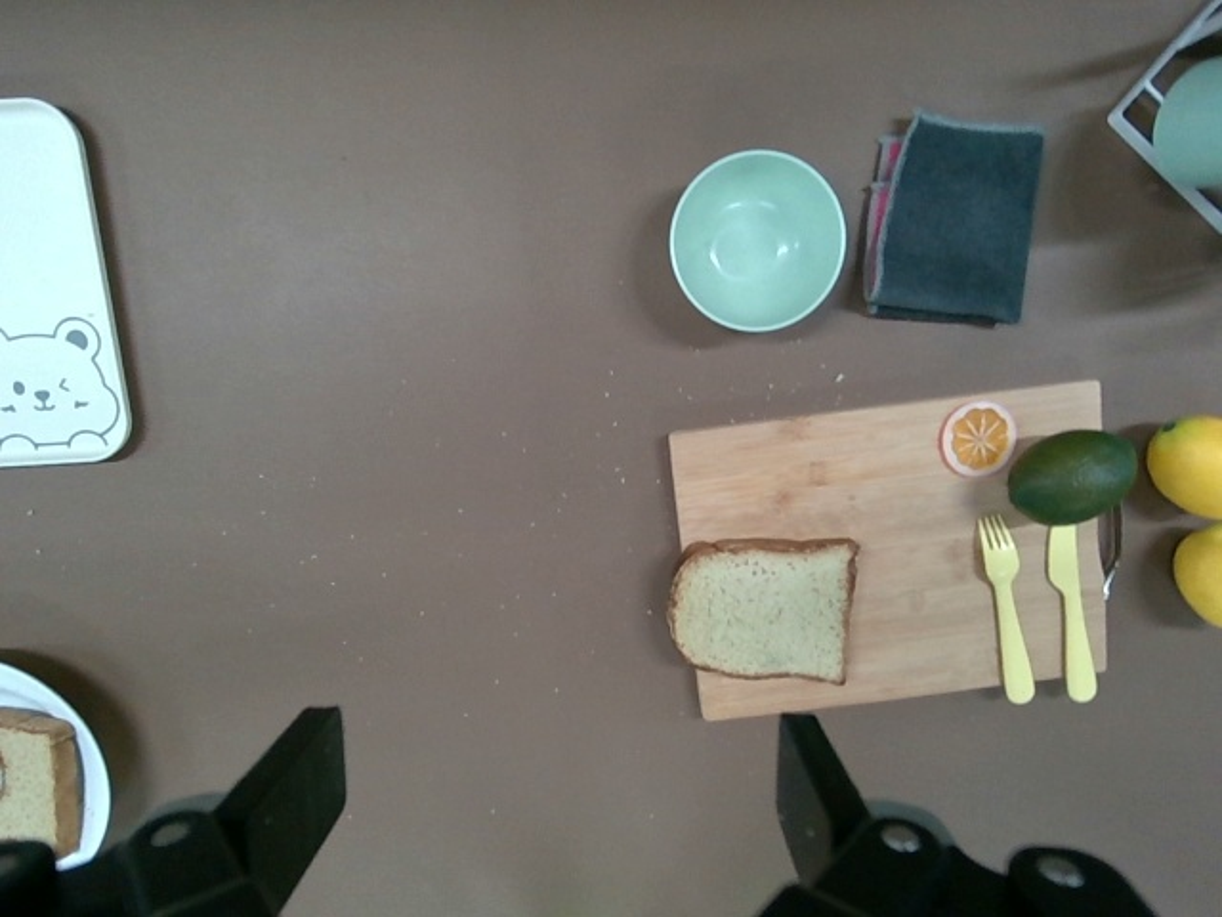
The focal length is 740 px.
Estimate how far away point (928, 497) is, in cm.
56.9
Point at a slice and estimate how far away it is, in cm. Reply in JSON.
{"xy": [760, 606], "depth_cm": 56.7}
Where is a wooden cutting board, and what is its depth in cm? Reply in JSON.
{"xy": [863, 476], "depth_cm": 56.8}
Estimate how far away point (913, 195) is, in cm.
52.8
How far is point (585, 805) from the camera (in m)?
0.633
